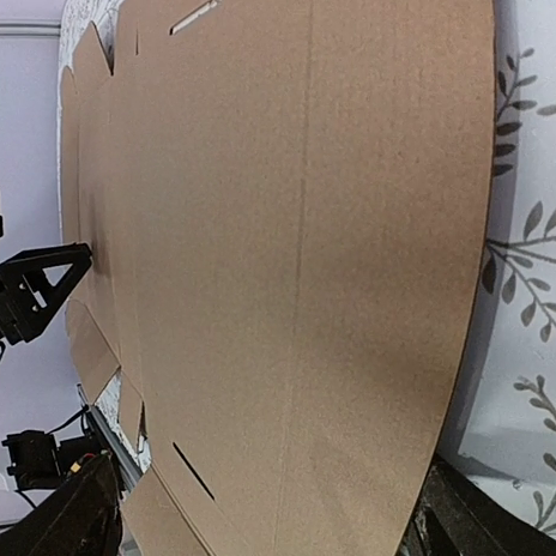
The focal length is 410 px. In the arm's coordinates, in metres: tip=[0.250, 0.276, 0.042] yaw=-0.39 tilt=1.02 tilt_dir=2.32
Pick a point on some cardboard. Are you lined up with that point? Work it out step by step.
Cardboard: pixel (275, 173)
Spot straight below the gripper: (351, 439)
Error right in the image ~ -0.032 m
Error up in the image ~ 0.080 m
Image right, in the arm's axes = (cos(yaw), sin(yaw)) = (cos(-0.39), sin(-0.39)) = (0.925, -0.380)
Image up, in the arm's axes = (-sin(yaw), cos(yaw)) = (0.380, 0.925)
Move = error right * image right + error up * image up = -0.032 * (0.925, -0.380) + 0.080 * (0.380, 0.925) = (0.001, 0.086) m
Target = tip + move = (0.250, 0.276) + (0.001, 0.086) = (0.251, 0.362) m
Length of the move = sqrt(0.001**2 + 0.086**2) = 0.086 m
Lined up (within 0.02 m)? 0.086 >= 0.02, so no
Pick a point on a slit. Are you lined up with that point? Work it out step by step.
Slit: pixel (181, 454)
Spot straight below the gripper: (351, 439)
Error right in the image ~ -0.152 m
Error up in the image ~ -0.079 m
Image right, in the arm's axes = (cos(yaw), sin(yaw)) = (cos(-0.39), sin(-0.39)) = (0.925, -0.380)
Image up, in the arm's axes = (-sin(yaw), cos(yaw)) = (0.380, 0.925)
Move = error right * image right + error up * image up = -0.152 * (0.925, -0.380) + (-0.079) * (0.380, 0.925) = (-0.171, -0.015) m
Target = tip + move = (0.250, 0.276) + (-0.171, -0.015) = (0.079, 0.261) m
Length of the move = sqrt((-0.171)**2 + (-0.015)**2) = 0.172 m
Lined up (within 0.02 m)? 0.172 >= 0.02, so no
